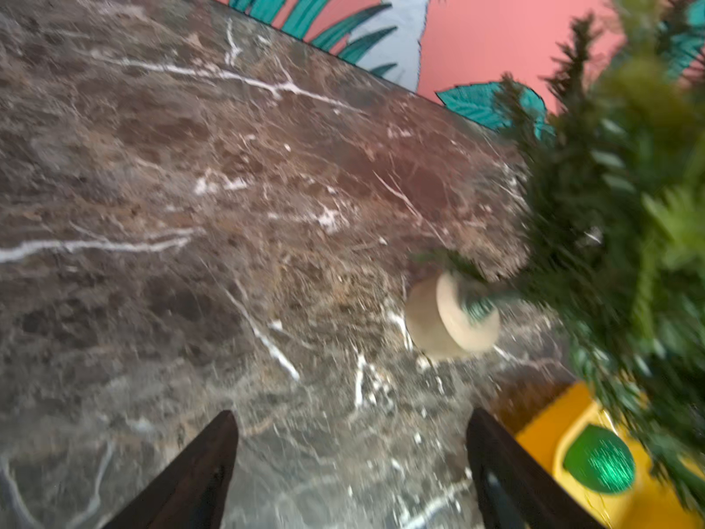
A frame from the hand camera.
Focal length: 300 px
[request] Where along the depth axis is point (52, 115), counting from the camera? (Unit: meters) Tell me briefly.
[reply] The distance from the camera to point (52, 115) is 0.215 meters.
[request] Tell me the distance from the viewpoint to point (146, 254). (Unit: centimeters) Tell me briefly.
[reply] The distance between the lens and point (146, 254) is 21.2 centimeters.
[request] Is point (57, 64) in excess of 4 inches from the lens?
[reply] Yes.
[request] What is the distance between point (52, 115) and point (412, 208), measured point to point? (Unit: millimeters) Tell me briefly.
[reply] Taking depth into account, point (52, 115) and point (412, 208) are 331 millimeters apart.
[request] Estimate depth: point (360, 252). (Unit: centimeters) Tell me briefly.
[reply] The z-distance from the camera to point (360, 252) is 29.9 centimeters.
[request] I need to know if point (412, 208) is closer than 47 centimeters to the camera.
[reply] Yes.
